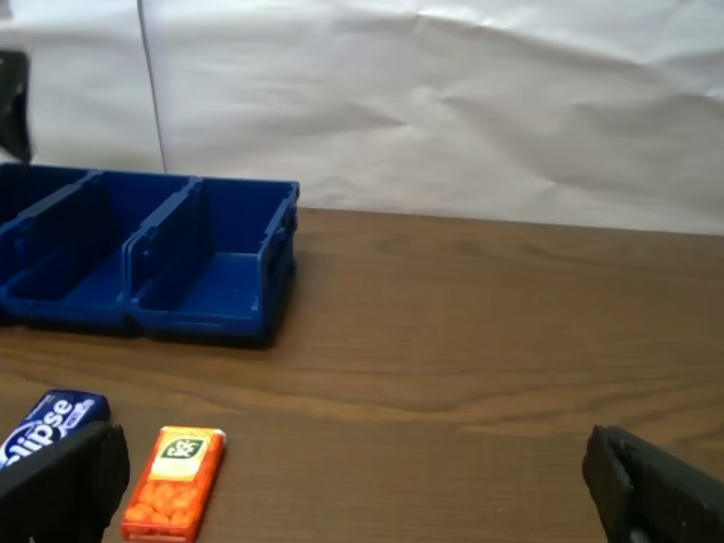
Q: closest to cam between point (124, 39) and point (160, 343)?
A: Point (160, 343) sits closer.
Q: closest to cam between point (703, 370) and point (696, 121)?
A: Point (703, 370) sits closer.
Q: closest to cam between point (450, 202) and point (480, 388)?
A: Point (480, 388) sits closer.
Q: distance from point (480, 388) to point (450, 202)? Roughly is fine.
A: That's roughly 30 cm.
Q: How far away from the viewer does point (522, 261) sit? Roughly is fine.
A: Point (522, 261) sits about 53 cm away.
Q: Any idea how far point (696, 121) is from point (160, 343)? Roughly is fine.
A: Best guess: 59 cm.
